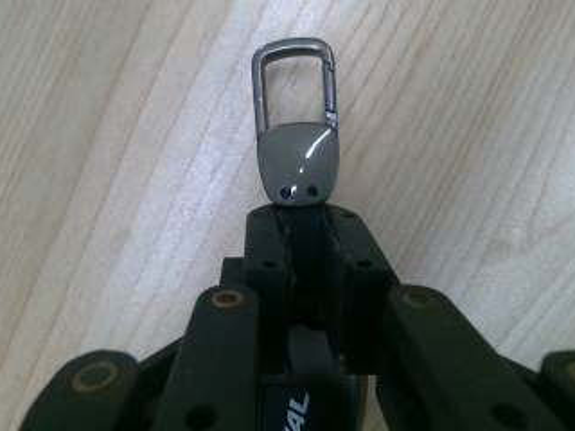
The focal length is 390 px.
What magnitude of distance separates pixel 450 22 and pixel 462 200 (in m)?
0.05

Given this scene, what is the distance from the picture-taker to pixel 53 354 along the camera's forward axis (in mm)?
128

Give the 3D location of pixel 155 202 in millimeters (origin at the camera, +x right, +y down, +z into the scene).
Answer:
(-41, -4, 119)

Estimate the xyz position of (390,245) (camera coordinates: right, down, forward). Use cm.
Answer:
(3.1, 0.9, 12.1)

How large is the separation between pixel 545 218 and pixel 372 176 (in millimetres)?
52

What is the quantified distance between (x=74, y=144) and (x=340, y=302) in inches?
3.69

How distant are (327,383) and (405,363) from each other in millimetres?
25

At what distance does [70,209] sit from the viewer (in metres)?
0.12

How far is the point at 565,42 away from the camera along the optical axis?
112 millimetres

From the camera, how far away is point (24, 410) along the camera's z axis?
0.13m

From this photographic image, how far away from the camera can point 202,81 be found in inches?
4.47

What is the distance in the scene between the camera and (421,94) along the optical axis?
114 mm

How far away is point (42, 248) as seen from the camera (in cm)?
12.2

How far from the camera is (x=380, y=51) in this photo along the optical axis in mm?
112
